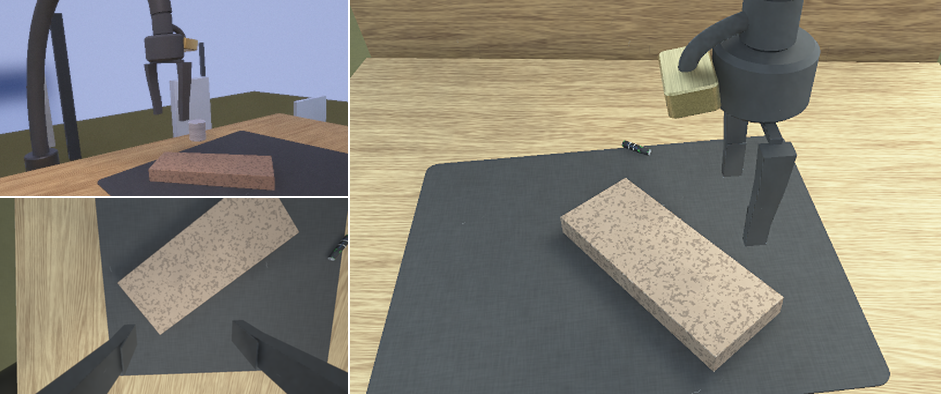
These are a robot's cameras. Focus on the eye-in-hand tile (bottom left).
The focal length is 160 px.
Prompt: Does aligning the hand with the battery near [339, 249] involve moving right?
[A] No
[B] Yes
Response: [B]

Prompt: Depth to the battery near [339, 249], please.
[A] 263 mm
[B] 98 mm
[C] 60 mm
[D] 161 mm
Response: [A]

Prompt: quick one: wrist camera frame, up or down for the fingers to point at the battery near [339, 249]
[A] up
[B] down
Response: [A]

